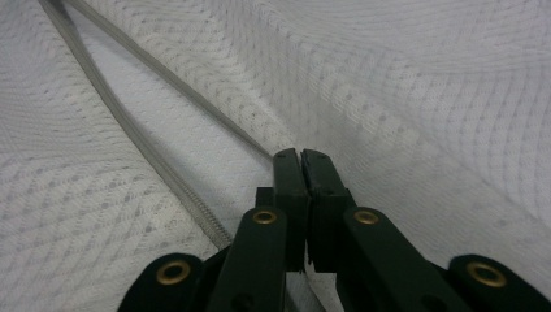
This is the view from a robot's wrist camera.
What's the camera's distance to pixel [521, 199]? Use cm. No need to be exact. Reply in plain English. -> The depth is 11 centimetres.
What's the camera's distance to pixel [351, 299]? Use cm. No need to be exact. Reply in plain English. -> The depth is 7 centimetres.
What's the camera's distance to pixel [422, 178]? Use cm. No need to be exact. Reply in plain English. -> The depth is 10 centimetres.
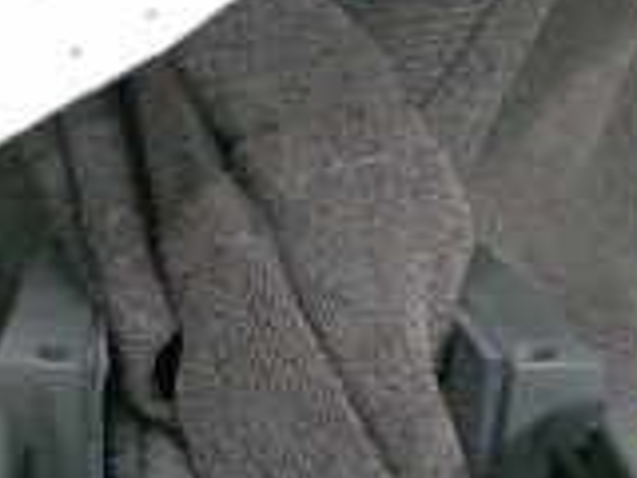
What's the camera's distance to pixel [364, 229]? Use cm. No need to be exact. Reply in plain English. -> The depth is 9 centimetres.
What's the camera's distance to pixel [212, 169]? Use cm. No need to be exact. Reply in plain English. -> The depth is 9 centimetres.
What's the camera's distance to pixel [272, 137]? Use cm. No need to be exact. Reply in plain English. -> The depth is 9 centimetres.
